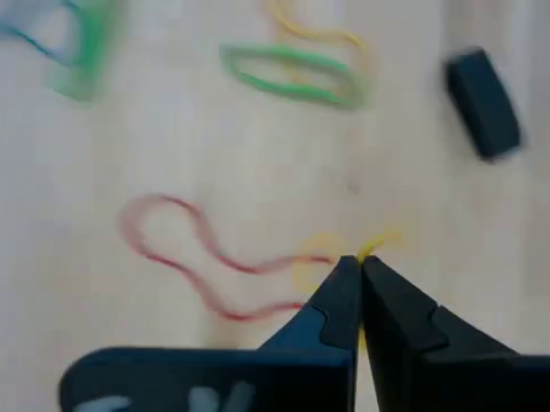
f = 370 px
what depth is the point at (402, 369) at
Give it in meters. Maybe 0.063 meters.
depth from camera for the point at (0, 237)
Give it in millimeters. Close to 244 millimeters.
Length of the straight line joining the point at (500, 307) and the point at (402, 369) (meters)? Somewhere around 0.175 meters.
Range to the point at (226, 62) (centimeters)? The point at (226, 62) sits about 21.6 centimeters away.
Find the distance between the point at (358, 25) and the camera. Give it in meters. I'd say 0.203 meters.
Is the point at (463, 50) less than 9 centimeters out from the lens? No.
